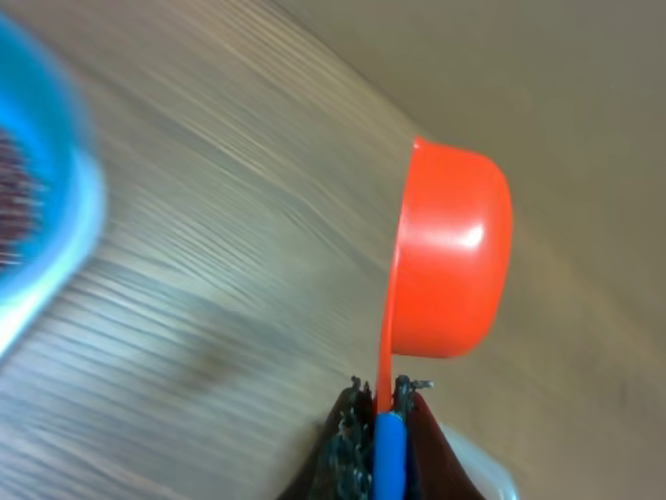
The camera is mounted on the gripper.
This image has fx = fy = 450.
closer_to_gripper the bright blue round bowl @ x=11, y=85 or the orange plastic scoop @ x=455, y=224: the orange plastic scoop
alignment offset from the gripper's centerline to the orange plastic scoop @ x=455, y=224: right by 1.6 cm; up by 2.9 cm
